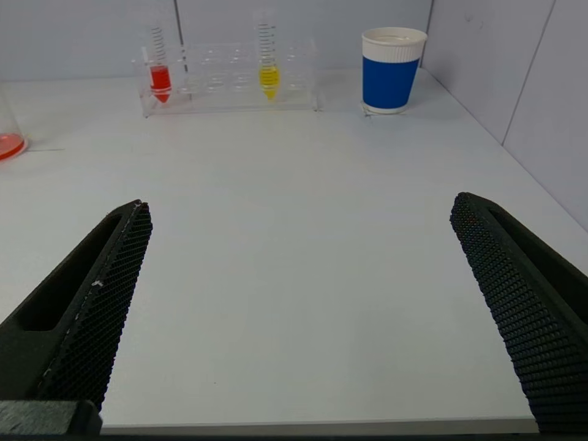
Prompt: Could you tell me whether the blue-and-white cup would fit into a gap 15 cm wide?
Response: Yes.

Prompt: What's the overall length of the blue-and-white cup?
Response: 11.1 cm.

